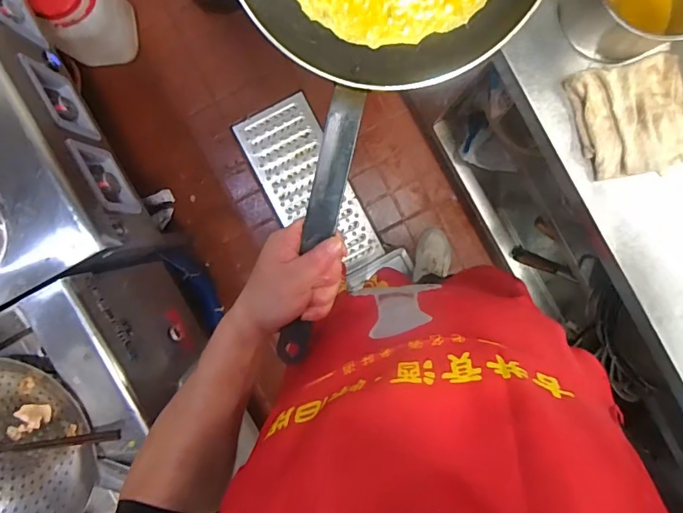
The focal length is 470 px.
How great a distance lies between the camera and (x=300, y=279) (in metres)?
0.43

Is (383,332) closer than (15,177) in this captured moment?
Yes

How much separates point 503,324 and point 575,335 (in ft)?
3.13

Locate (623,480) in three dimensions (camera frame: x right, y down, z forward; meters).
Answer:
(0.162, 0.128, 0.274)

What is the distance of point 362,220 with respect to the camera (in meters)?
1.46

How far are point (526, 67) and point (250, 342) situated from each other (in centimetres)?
53.8

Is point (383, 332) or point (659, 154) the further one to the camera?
point (659, 154)

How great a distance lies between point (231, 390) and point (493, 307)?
10.28 inches

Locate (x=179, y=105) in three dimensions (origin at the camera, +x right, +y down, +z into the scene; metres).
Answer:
(-0.500, -0.468, 1.431)

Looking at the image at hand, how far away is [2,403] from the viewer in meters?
0.73

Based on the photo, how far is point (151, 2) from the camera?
136.0 centimetres

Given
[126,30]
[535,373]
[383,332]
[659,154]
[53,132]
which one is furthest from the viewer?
[126,30]

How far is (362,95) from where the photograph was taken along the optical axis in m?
0.43

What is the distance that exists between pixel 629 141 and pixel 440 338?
1.519ft

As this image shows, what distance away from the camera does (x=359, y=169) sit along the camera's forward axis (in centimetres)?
143.0

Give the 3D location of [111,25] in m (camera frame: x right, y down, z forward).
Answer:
(-0.639, -0.642, 1.280)

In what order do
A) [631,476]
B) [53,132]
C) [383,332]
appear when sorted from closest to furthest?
[631,476], [383,332], [53,132]

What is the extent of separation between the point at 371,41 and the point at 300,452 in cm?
38.9

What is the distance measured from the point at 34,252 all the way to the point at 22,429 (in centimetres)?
28.5

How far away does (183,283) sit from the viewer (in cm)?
130.6

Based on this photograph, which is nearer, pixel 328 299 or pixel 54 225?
pixel 328 299

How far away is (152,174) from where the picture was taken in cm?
142.9

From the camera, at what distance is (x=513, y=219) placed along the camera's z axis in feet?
4.16
